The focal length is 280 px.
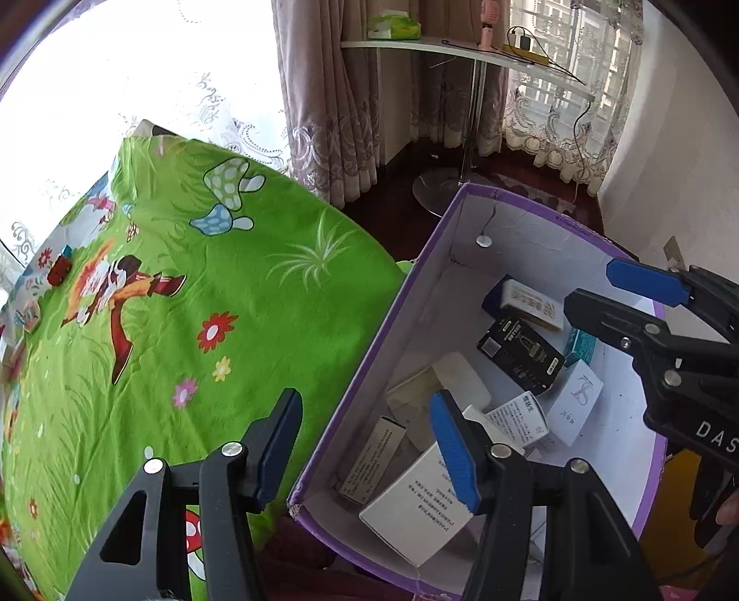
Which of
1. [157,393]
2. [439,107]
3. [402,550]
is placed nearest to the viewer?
[402,550]

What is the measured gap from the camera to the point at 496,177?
4.411ft

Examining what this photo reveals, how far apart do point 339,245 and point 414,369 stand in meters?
0.139

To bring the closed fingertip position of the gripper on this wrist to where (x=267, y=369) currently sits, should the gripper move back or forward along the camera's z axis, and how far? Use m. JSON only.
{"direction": "forward", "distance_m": 0.036}

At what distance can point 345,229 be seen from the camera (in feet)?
0.691

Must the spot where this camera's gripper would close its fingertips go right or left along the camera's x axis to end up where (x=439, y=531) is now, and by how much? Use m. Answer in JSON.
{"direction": "right", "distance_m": 0.042}

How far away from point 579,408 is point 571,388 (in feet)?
0.075

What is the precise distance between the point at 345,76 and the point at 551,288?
785mm

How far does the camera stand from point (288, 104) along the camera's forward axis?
0.636m

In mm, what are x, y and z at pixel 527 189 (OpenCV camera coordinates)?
(912, -724, 1286)

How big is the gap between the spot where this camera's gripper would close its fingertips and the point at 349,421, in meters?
0.047

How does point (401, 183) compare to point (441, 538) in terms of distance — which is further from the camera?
point (401, 183)

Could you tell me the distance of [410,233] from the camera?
1.040 meters

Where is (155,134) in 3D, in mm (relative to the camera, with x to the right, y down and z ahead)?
(-232, -205, 200)

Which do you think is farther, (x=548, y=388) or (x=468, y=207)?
(x=468, y=207)

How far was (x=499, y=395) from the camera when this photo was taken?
0.246 metres

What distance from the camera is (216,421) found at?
0.152m

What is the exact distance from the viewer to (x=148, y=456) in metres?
0.140

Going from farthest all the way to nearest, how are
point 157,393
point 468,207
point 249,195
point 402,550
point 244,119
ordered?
point 244,119 > point 468,207 > point 249,195 > point 157,393 > point 402,550

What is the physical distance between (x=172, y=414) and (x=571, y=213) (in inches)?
67.25

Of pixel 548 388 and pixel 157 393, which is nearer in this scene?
pixel 157 393

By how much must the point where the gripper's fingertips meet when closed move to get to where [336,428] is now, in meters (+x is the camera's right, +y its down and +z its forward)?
(-0.015, 0.024, 0.015)

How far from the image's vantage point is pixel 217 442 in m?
0.145

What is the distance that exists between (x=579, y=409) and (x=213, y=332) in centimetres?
32.3

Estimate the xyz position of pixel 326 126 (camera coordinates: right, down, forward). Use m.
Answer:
(-0.112, -0.569, 0.701)

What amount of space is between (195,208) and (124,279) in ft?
0.390

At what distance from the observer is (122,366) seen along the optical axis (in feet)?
0.576
